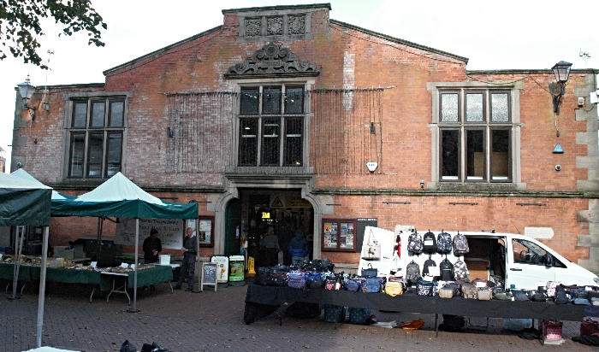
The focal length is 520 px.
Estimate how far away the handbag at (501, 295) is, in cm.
853.1
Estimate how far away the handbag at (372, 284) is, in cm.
897.7
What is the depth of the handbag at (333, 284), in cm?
914.1
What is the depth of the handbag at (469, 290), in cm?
857.0
